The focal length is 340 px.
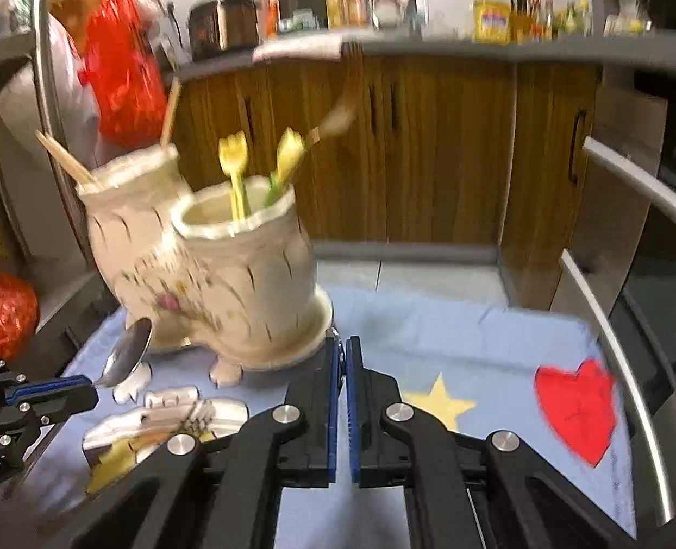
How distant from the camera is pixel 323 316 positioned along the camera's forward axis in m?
0.248

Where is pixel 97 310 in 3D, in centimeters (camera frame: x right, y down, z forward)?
(-48.8, 7.6, 55.0)

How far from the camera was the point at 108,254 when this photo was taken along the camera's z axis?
0.187m

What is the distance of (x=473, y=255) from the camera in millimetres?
1146

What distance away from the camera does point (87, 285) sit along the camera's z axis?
450 mm

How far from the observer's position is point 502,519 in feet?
0.159

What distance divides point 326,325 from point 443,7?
1.488 meters

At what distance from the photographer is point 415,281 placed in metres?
1.145

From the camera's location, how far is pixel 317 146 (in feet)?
3.333

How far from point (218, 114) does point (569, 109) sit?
1.026 meters

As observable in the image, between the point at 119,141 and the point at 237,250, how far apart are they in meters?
0.918

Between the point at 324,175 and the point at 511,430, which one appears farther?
the point at 324,175

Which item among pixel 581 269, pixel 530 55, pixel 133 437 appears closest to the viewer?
pixel 133 437

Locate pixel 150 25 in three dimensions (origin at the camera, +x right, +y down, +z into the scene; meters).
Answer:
(-0.571, -0.750, 0.681)

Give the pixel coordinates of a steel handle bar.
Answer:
(620,360)

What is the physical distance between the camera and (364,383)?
0.095m

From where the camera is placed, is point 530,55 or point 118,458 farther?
point 530,55

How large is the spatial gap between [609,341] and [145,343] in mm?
514
